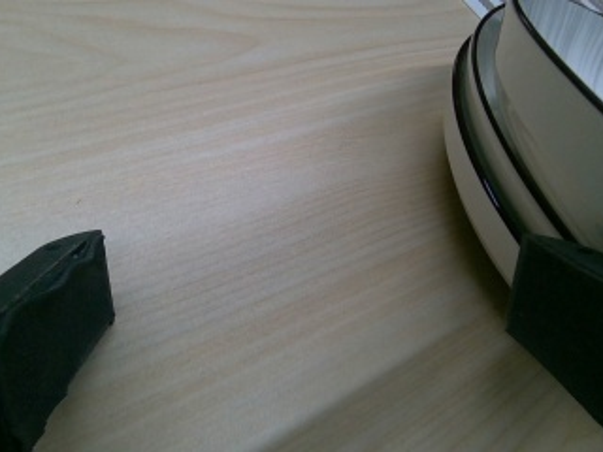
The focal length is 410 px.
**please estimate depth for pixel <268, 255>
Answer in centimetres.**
11.9 cm from the camera.

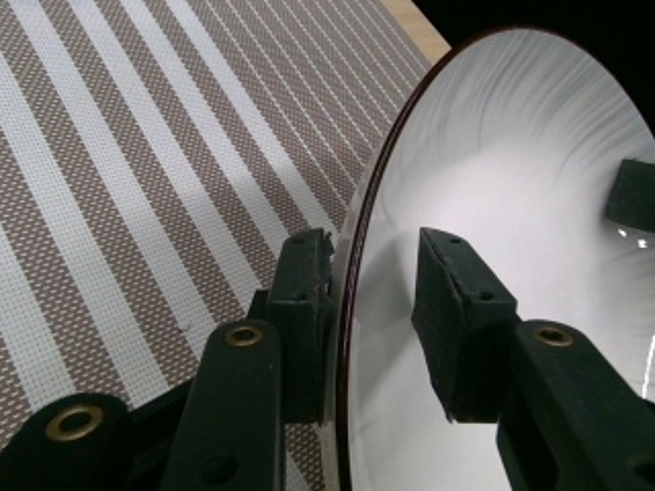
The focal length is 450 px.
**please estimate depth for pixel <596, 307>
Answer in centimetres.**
18.0 cm from the camera.

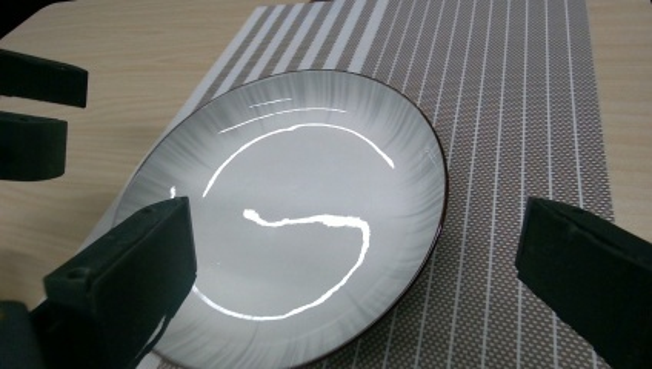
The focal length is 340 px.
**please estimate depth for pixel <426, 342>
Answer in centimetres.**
14.6 cm from the camera.

